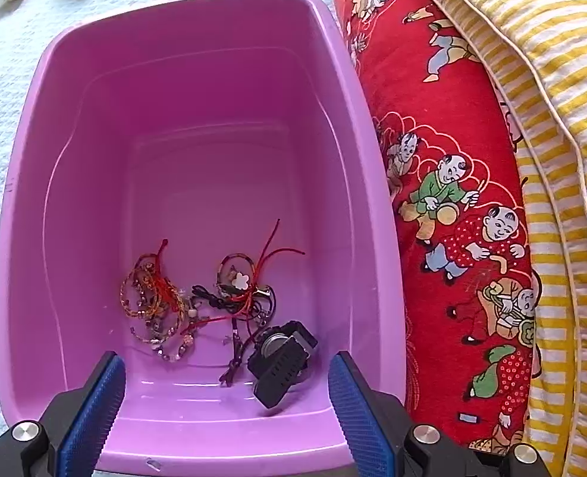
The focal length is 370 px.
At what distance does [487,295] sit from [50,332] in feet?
0.970

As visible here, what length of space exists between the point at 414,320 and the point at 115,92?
0.347 metres

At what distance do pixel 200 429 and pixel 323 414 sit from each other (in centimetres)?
8.2

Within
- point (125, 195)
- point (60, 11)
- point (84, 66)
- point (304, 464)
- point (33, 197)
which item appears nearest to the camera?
point (304, 464)

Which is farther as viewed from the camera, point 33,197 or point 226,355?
point 226,355

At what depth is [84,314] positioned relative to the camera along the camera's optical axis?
0.277 meters

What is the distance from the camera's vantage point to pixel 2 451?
5.0 centimetres

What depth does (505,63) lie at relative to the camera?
173 millimetres

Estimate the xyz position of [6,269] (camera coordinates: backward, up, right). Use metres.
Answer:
(-0.185, -0.016, -0.186)

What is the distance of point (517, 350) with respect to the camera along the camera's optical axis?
0.167 metres

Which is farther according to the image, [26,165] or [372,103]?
[372,103]

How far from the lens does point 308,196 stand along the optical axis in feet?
1.246

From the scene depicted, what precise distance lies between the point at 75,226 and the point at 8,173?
0.086 meters

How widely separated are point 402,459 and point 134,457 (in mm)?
156

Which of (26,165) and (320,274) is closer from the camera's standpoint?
(26,165)

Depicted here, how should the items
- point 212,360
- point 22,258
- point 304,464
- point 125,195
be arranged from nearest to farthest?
1. point 304,464
2. point 22,258
3. point 212,360
4. point 125,195

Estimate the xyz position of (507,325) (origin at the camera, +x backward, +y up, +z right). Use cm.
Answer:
(-17.3, -4.3, 12.1)

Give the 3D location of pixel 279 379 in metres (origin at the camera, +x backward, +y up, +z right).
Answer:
(-0.285, -0.116, -0.009)

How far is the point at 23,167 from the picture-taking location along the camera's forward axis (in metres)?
0.210

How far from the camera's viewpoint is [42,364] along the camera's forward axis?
20.2cm

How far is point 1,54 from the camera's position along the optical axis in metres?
0.466

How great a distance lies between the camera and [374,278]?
0.201m

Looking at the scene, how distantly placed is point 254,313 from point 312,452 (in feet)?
0.676
